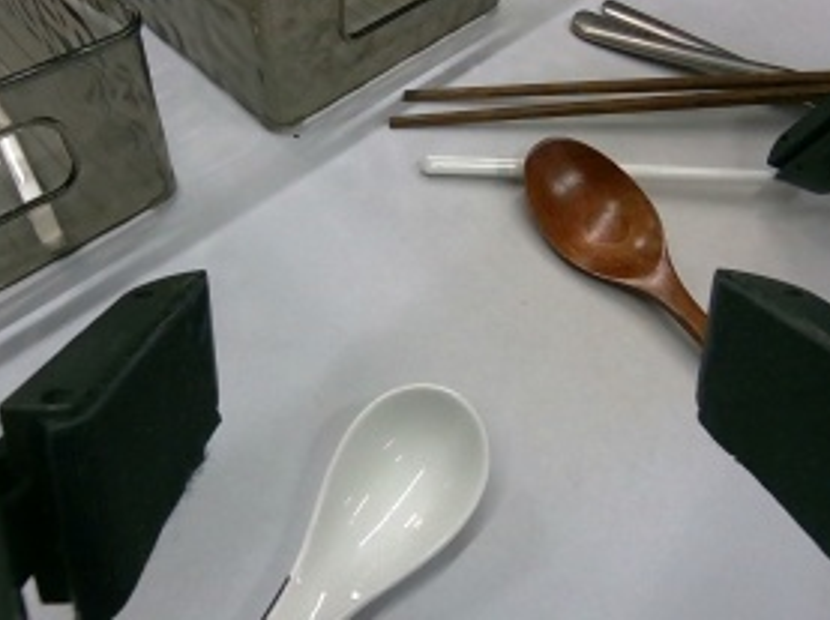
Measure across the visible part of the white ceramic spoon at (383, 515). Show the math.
Real span ~ 3.8 cm
Edges: (321, 488), (447, 544)
Apparent span = sqrt((447 - 321)**2 + (544 - 488)**2) = 138 px
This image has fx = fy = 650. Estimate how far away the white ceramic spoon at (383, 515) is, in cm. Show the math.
Distance = focal length * real span / apparent span = 650 * 3.8 / 138 = 17.9 cm
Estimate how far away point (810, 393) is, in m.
0.08
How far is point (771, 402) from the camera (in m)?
0.08
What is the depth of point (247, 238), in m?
0.24
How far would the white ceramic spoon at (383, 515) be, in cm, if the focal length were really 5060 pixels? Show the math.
Distance = focal length * real span / apparent span = 5060 * 3.8 / 138 = 139.3 cm
